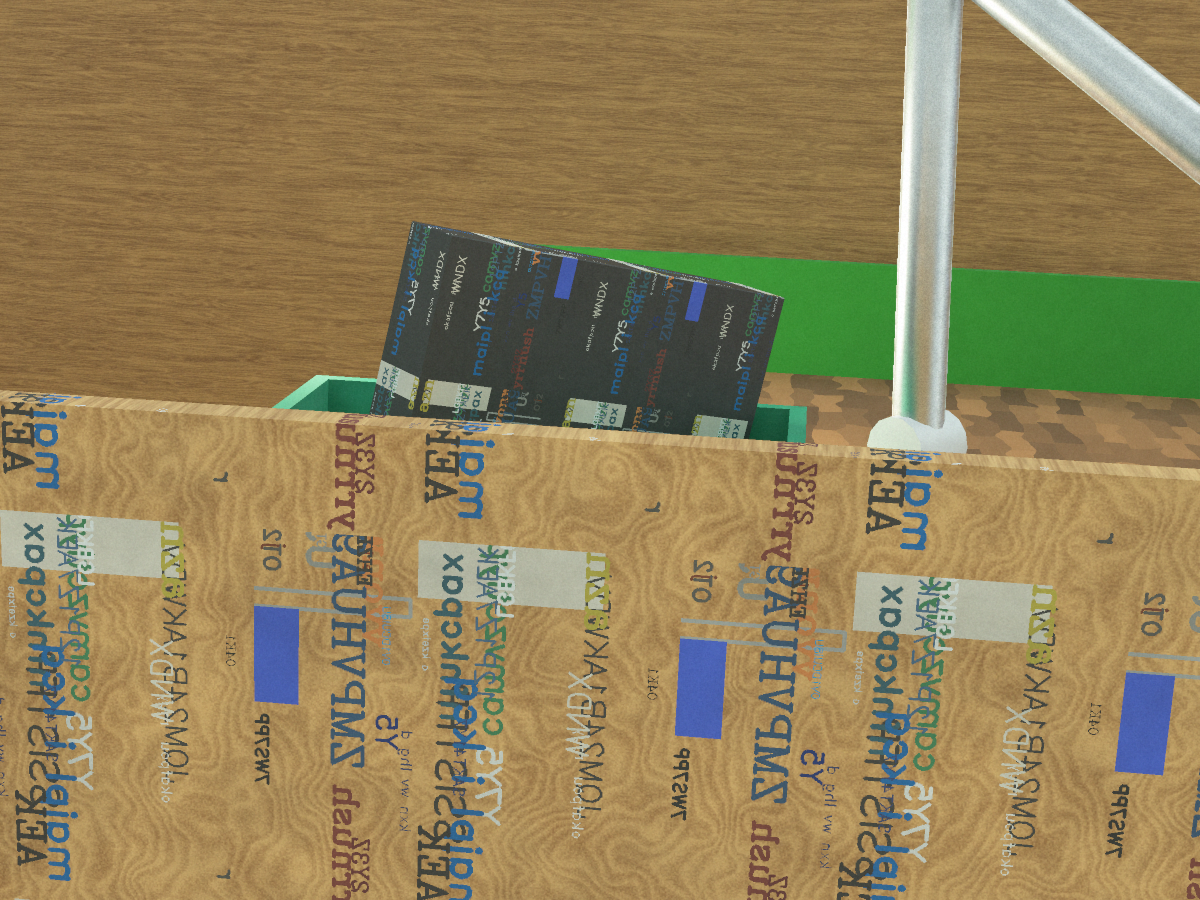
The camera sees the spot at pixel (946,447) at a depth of 1.5 m.
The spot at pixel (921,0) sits 1.5 m from the camera.
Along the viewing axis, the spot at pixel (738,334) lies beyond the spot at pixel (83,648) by 0.6 m.
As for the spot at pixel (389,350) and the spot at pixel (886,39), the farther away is the spot at pixel (886,39).
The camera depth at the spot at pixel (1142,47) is 4.1 m.
